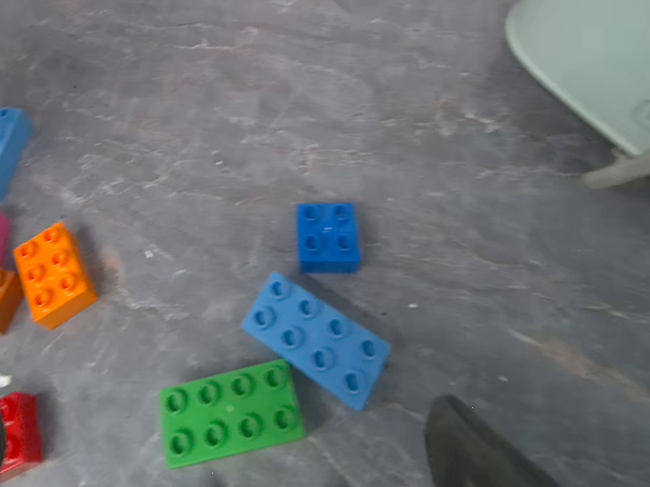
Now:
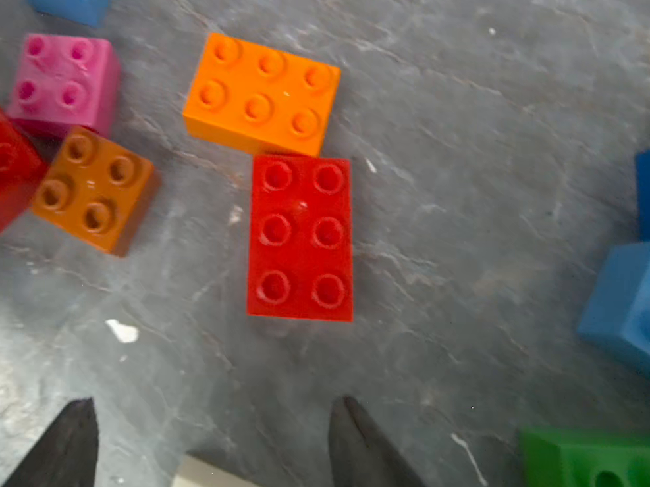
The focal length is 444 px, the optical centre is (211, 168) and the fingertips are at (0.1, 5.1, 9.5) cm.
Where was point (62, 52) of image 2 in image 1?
out of view
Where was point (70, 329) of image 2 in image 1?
out of view
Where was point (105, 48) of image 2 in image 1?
out of view
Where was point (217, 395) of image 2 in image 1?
[53, 409]
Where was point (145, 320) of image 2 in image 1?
[15, 370]
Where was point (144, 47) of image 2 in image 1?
[25, 208]
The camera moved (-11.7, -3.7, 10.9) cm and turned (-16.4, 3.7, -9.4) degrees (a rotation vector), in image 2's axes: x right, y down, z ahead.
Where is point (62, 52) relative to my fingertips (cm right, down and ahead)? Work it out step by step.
Same point in image 1: out of view, so can't triangulate
Depth ≈ 16.2 cm
Right of the camera ≈ -5.4 cm
Down from the camera ≈ -4.0 cm
Offset = (right, down, depth) - fingertips = (-5.4, -4.0, 16.2) - (0.1, 5.1, 9.5) = (-5.5, -9.1, 6.7) cm
Between the fingers? no
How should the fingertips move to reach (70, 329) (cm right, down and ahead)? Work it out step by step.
Same point in image 1: out of view, so can't triangulate
Depth ≈ 15.5 cm
Right of the camera ≈ -4.9 cm
Down from the camera ≈ 5.2 cm
Offset = (right, down, depth) - fingertips = (-4.9, 5.2, 15.5) - (0.1, 5.1, 9.5) = (-5.0, 0.1, 6.0) cm
Between the fingers? no
